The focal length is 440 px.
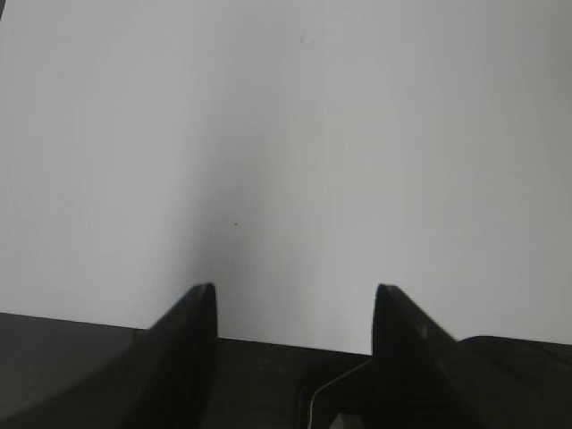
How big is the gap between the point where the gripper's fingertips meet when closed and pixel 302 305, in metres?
0.199

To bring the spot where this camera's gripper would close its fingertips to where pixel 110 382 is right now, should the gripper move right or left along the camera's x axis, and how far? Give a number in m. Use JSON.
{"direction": "left", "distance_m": 0.031}

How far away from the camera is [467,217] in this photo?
0.330m

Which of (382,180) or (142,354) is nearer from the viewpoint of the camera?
(142,354)

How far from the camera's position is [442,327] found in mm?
312

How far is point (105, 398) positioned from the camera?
68 millimetres

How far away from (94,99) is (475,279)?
12.52 inches

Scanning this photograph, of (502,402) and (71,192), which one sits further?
(71,192)

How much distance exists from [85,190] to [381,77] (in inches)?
9.66

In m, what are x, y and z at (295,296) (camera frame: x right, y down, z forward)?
(0.007, 0.069, 0.316)

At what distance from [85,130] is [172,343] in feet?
0.978

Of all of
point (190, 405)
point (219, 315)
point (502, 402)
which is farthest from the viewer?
point (219, 315)

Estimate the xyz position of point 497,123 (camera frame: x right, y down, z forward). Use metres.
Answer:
(0.166, -0.060, 0.348)

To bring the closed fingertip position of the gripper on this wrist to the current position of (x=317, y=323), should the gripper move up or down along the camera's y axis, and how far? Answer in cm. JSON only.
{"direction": "down", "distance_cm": 5.6}

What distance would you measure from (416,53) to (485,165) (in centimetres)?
10.7

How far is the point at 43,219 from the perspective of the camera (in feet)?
1.069

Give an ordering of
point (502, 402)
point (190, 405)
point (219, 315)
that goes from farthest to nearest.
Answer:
point (219, 315), point (190, 405), point (502, 402)

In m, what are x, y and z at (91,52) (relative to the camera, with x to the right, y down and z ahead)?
(-0.156, -0.118, 0.355)

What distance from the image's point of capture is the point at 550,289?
320mm

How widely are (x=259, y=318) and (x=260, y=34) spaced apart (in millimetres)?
225

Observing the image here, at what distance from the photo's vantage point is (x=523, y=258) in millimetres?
324

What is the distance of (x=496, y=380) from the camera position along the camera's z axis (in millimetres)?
75

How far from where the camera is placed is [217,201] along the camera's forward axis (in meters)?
0.330

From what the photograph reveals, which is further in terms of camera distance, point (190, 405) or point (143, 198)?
point (143, 198)

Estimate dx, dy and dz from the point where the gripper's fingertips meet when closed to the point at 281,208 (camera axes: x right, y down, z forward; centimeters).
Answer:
(-0.6, -2.5, 20.9)

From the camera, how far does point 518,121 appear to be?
349 mm

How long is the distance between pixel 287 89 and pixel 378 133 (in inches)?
3.15
